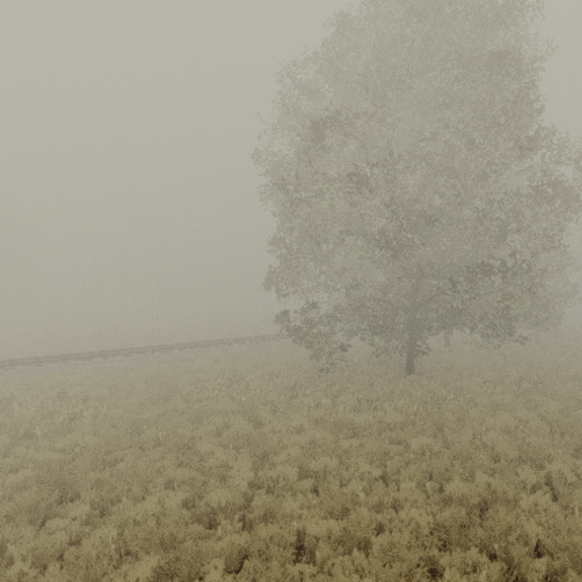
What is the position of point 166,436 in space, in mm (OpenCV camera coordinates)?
(-3349, 3988, 12725)

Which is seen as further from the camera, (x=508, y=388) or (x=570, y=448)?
(x=508, y=388)

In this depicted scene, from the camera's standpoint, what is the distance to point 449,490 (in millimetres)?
7871

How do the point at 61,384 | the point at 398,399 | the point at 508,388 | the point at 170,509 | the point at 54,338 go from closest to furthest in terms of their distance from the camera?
the point at 170,509
the point at 398,399
the point at 508,388
the point at 61,384
the point at 54,338

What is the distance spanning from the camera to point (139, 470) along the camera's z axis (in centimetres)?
994

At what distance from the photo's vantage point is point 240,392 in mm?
17270

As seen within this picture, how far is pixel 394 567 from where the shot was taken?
567 cm

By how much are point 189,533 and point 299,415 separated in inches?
274

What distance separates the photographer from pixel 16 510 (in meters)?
8.32

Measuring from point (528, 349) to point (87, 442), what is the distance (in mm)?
26082

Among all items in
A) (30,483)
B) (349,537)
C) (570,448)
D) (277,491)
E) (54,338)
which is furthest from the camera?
(54,338)

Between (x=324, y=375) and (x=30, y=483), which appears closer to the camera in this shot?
(x=30, y=483)

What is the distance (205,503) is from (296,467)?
6.03 feet

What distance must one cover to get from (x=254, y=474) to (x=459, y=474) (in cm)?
443

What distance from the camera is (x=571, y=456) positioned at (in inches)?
403

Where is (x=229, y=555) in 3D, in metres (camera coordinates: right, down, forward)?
(-0.87, 4.00, 6.95)

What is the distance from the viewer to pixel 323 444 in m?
11.0

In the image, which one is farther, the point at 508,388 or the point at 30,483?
the point at 508,388

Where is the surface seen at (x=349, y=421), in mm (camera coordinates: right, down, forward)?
(1806, 3847, 12966)

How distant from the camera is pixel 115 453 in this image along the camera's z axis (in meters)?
11.1

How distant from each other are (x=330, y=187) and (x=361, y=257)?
3.40m
